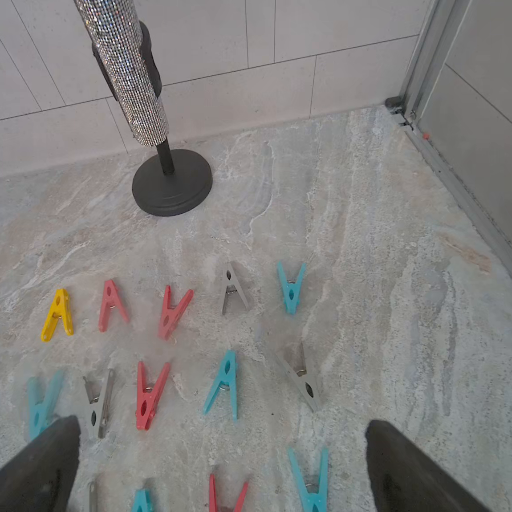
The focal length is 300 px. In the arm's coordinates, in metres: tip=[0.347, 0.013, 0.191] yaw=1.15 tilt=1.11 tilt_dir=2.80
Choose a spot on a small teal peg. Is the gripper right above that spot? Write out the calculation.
Small teal peg: pixel (226, 377)
Where the gripper would land: (255, 474)
Error right in the picture ≈ -0.021 m
Error up in the picture ≈ 0.065 m
Picture right, in the arm's axes = (cos(yaw), sin(yaw)) = (cos(1.15), sin(1.15)) = (0.408, 0.913)
Picture up, in the arm's axes = (-sin(yaw), cos(yaw)) = (-0.913, 0.408)
Move = error right · picture right + error up · picture up = -0.021 · (0.408, 0.913) + 0.065 · (-0.913, 0.408) = (-0.068, 0.007) m
New position = tip + move = (0.347, 0.013) + (-0.068, 0.007) = (0.279, 0.020) m
Distance to move = √((-0.068)² + 0.007²) = 0.068 m
Lined up (within 0.02 m)? 0.068 ≥ 0.02, so no
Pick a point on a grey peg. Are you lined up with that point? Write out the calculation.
Grey peg: pixel (306, 384)
Where the gripper would land: (255, 474)
Error right in the picture ≈ 0.048 m
Error up in the picture ≈ 0.060 m
Picture right, in the arm's axes = (cos(yaw), sin(yaw)) = (cos(1.15), sin(1.15)) = (0.408, 0.913)
Picture up, in the arm's axes = (-sin(yaw), cos(yaw)) = (-0.913, 0.408)
Move = error right · picture right + error up · picture up = 0.048 · (0.408, 0.913) + 0.060 · (-0.913, 0.408) = (-0.035, 0.068) m
New position = tip + move = (0.347, 0.013) + (-0.035, 0.068) = (0.312, 0.081) m
Distance to move = √((-0.035)² + 0.068²) = 0.076 m
Lined up (within 0.02 m)? 0.076 ≥ 0.02, so no
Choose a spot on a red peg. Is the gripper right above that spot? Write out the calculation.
Red peg: pixel (110, 303)
Where the gripper would land: (255, 474)
Error right in the picture ≈ -0.148 m
Error up in the picture ≈ 0.143 m
Picture right, in the arm's axes = (cos(yaw), sin(yaw)) = (cos(1.15), sin(1.15)) = (0.408, 0.913)
Picture up, in the arm's axes = (-sin(yaw), cos(yaw)) = (-0.913, 0.408)
Move = error right · picture right + error up · picture up = -0.148 · (0.408, 0.913) + 0.143 · (-0.913, 0.408) = (-0.191, -0.077) m
New position = tip + move = (0.347, 0.013) + (-0.191, -0.077) = (0.156, -0.064) m
Distance to move = √((-0.191)² + (-0.077)²) = 0.206 m
Lined up (within 0.02 m)? 0.206 ≥ 0.02, so no
